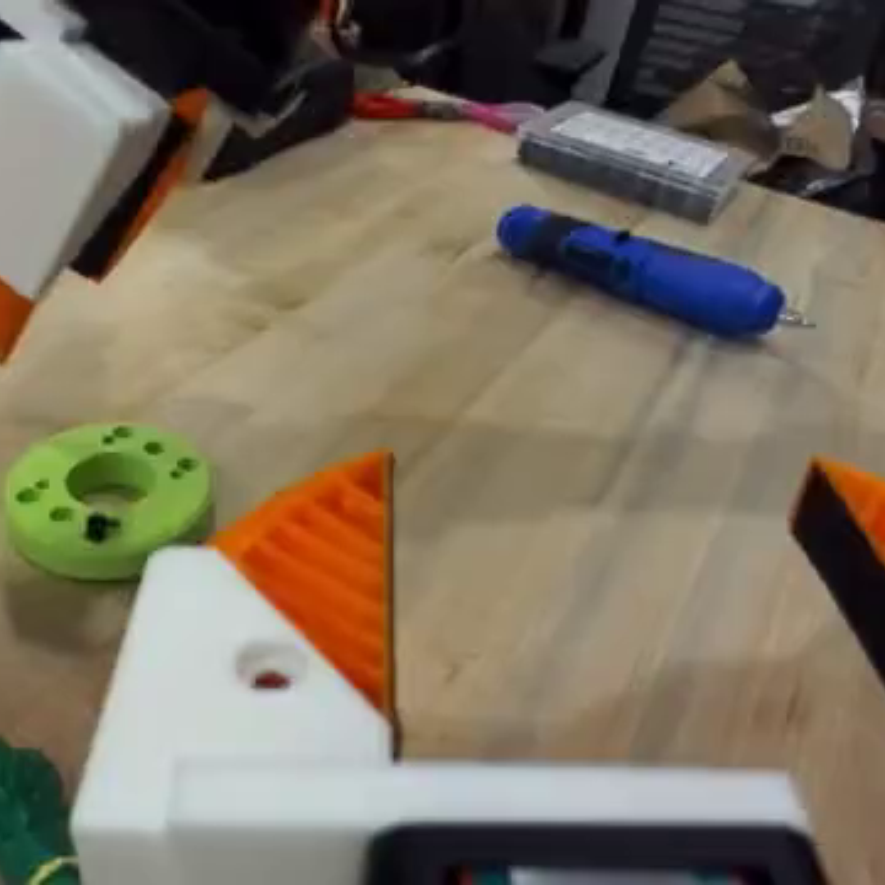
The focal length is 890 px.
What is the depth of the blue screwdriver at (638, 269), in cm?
63.8
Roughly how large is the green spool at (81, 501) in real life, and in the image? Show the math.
Actual size ≈ 8.5 cm
Edge pixels: (6, 501), (212, 501)
Apparent size = 212 - 6 = 206 px
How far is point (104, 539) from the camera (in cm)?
36.3
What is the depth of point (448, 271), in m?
0.641
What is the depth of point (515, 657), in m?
0.369
